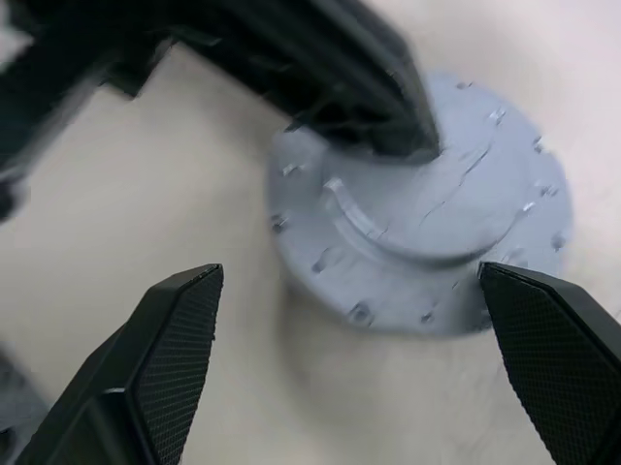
Which is the closer of the two, the spot at x=510, y=309 or the spot at x=467, y=236?
The nearer one is the spot at x=510, y=309.

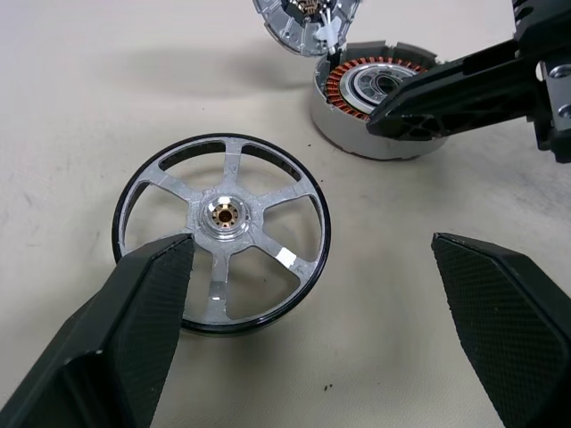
Which is the closer of the two, the spot at x=417, y=143 or the spoked rotor at x=220, y=230?
The nearer one is the spoked rotor at x=220, y=230.

